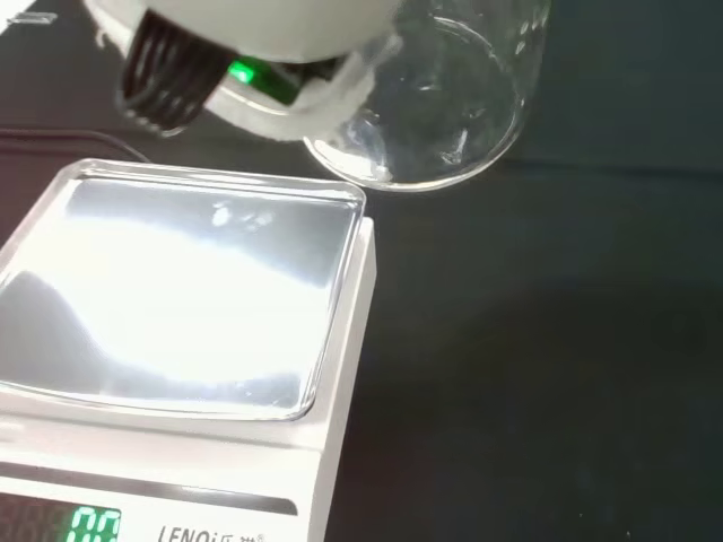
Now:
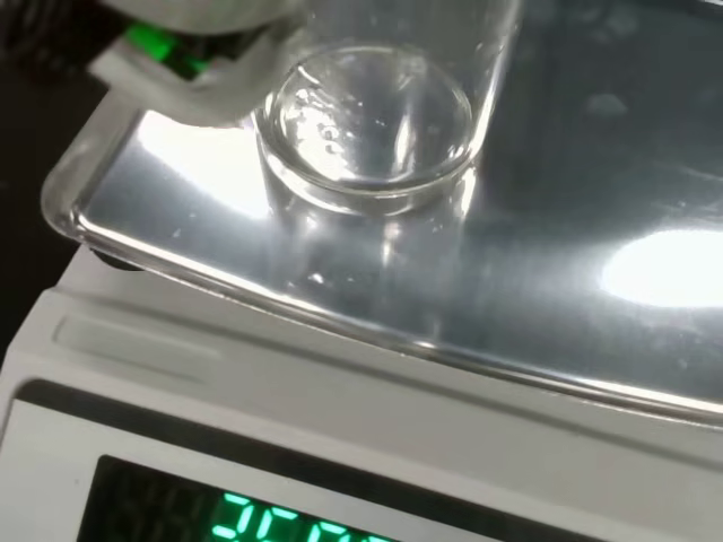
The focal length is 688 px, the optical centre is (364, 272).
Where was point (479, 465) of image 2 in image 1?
[152, 462]
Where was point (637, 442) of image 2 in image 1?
[237, 438]
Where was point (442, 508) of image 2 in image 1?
[132, 486]
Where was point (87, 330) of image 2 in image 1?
out of view
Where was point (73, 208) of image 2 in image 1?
out of view
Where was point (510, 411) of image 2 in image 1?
[174, 433]
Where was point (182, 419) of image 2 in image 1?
out of view
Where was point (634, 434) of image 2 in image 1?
[236, 434]
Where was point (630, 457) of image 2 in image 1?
[232, 446]
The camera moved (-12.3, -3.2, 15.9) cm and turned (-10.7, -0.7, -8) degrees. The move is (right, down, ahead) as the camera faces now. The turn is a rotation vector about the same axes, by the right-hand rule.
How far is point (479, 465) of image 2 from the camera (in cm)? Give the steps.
Match in image 1: (152, 462)
Lens distortion: small
Corrected for the turn = (152, 462) rotated by (10.7, 0.7, 8) degrees = (152, 300)
Parallax in x = 152 - 479 = -327 px
Pixels from centre = 152 - 364 = -212 px
Depth = (focal length * move right - pixels from centre * move ahead) / parallax = (688 * (-12.3) - (-212) * 15.9) / (-327) = (-8462.4 - (-3370.8)) / (-327) = -5091.6 / (-327) = 15.6 cm
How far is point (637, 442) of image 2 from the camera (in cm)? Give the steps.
Match in image 1: (237, 438)
Lens distortion: small
Corrected for the turn = (237, 438) rotated by (10.7, 0.7, 8) degrees = (236, 289)
Parallax in x = 236 - 637 = -401 px
Pixels from centre = 236 - 364 = -128 px
Depth = (focal length * move right - pixels from centre * move ahead) / parallax = (688 * (-12.3) - (-128) * 15.9) / (-401) = (-8462.4 - (-2035.2)) / (-401) = -6427.2 / (-401) = 16.0 cm
